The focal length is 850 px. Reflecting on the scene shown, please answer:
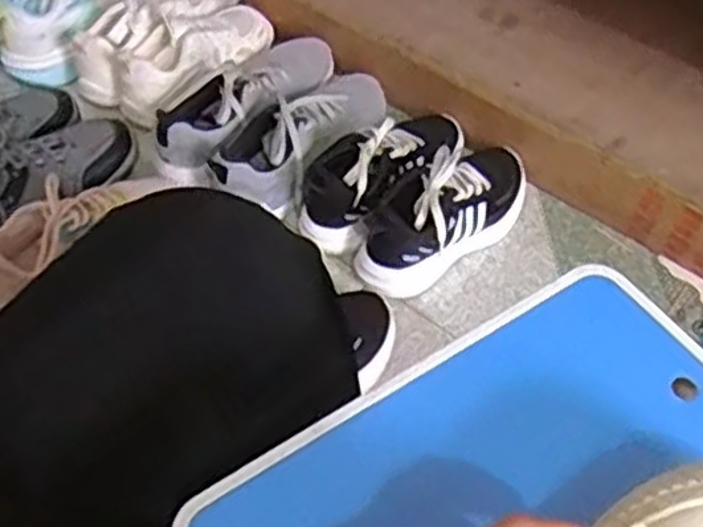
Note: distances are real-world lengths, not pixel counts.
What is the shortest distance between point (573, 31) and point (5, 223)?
2.353 ft

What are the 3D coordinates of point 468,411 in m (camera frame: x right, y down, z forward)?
(0.050, 0.064, 0.366)

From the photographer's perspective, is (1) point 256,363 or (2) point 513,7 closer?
(1) point 256,363

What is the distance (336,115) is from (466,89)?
164mm

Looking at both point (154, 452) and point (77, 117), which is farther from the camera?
point (77, 117)

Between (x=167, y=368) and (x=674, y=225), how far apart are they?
27.29 inches

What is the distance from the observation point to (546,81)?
1.018 metres

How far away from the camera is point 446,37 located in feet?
3.509

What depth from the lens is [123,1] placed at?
3.742 feet

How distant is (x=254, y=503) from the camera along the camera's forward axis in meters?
0.347

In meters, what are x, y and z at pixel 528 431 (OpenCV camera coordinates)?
(0.076, 0.071, 0.362)

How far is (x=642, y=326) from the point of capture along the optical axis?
0.395m

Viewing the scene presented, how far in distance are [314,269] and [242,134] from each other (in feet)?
1.984

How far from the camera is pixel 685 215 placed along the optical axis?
921mm

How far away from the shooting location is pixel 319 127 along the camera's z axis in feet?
3.383

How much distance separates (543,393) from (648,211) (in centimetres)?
64.4

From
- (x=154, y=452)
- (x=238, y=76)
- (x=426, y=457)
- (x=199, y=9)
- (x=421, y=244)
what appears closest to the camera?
(x=426, y=457)

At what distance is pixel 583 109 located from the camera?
986 mm

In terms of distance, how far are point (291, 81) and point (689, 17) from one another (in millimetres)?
502

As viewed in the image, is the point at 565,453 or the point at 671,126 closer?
the point at 565,453

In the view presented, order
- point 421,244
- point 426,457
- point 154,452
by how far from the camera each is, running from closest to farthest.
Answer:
point 426,457
point 154,452
point 421,244

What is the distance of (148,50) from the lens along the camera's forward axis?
1.120 m

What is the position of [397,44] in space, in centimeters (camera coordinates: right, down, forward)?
(5.9, -27.7, 107.6)
